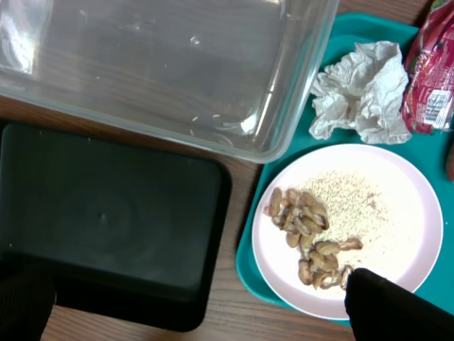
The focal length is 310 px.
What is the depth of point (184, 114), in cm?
32.1
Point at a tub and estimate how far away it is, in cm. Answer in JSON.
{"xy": [134, 77], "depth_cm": 31.8}
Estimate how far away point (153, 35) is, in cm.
31.0
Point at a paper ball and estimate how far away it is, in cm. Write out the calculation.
Position in the image: (362, 90)
Opposite edges: (359, 44), (359, 136)
Apparent size = 136 - 44 = 92 px
Real size ≈ 8.3 cm
Depth = focal length × real size / apparent size = 310 × 8.3 / 92 = 28.0 cm
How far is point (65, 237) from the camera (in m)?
0.35
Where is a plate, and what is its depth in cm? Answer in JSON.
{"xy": [390, 218], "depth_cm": 31.5}
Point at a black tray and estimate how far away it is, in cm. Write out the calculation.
Position in the image: (96, 218)
Opposite edges: (68, 307), (102, 140)
Apparent size = √((102 - 68)² + (307 - 140)²) = 170 px
Real size ≈ 18.3 cm
Depth = focal length × real size / apparent size = 310 × 18.3 / 170 = 33.4 cm
